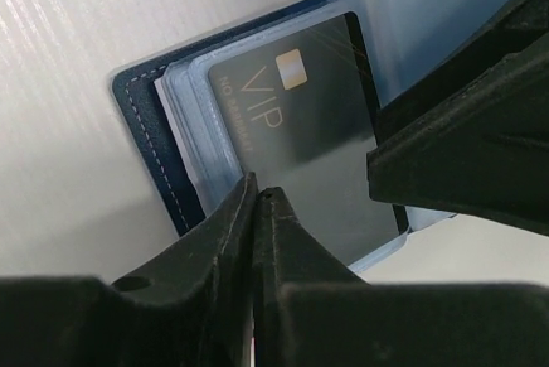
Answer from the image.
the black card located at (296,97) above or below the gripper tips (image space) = above
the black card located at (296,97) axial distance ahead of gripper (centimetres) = 3
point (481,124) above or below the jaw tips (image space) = above
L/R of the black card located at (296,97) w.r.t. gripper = right
